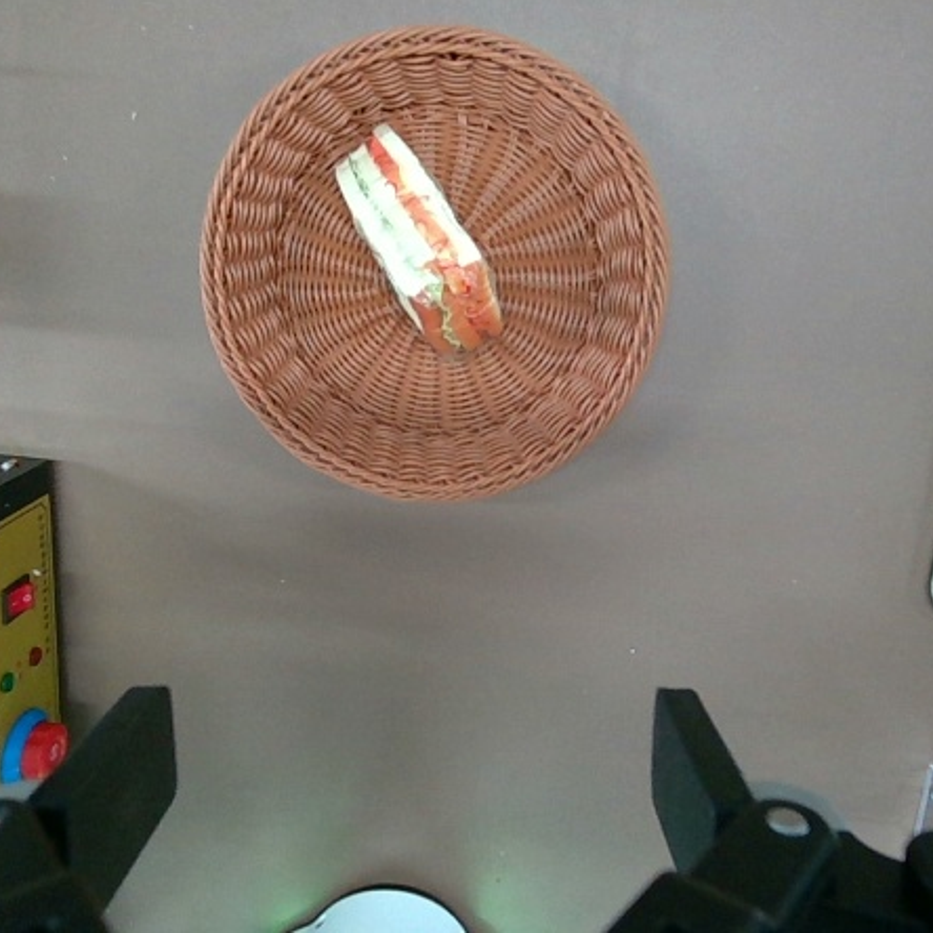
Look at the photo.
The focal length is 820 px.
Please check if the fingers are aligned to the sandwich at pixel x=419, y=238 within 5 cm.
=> Nope
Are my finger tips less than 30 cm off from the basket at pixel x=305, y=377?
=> Nope
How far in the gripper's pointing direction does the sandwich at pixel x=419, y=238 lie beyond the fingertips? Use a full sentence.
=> The sandwich at pixel x=419, y=238 lies ahead of the gripper tips, along the gripper axis, by 0.314 m.
